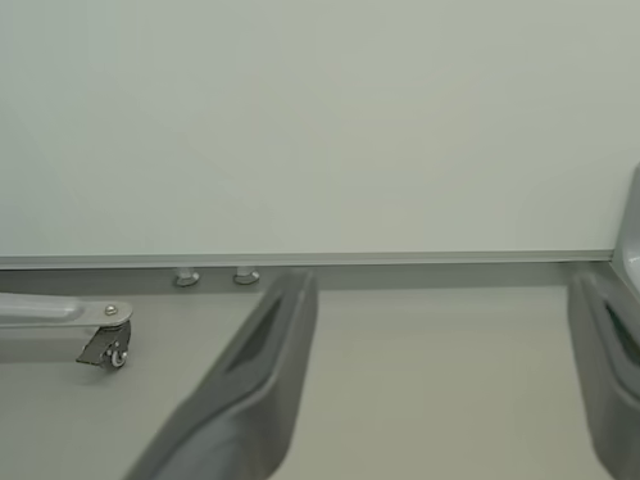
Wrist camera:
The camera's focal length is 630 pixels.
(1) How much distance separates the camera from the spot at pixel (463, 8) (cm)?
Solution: Looks like 75.6 centimeters.
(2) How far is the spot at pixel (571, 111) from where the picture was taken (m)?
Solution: That's 0.821 meters.
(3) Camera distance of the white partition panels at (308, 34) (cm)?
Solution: Maybe 77.1 centimeters.
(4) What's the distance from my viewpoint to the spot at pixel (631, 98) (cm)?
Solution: Its depth is about 81.3 centimeters.
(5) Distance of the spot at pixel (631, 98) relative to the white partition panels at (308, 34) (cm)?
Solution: Around 44.5 centimeters, point to point.
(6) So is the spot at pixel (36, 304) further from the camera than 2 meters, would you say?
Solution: no
